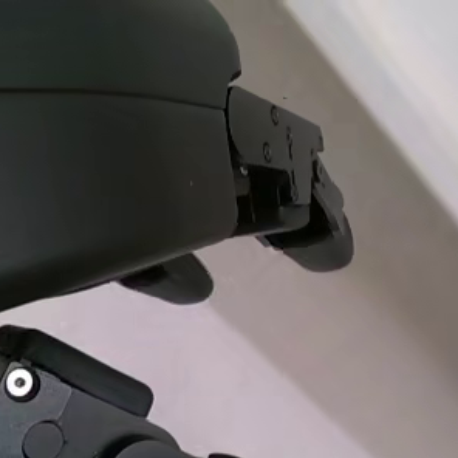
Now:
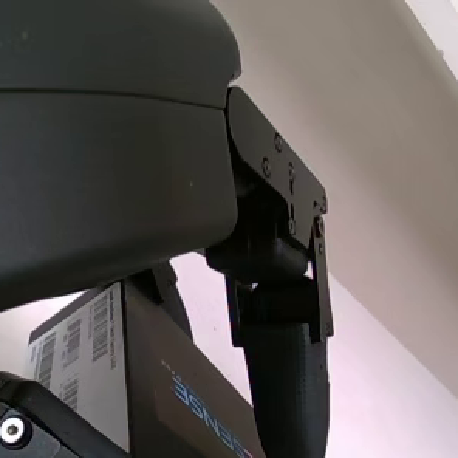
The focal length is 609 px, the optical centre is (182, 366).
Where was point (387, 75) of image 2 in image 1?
[378, 279]
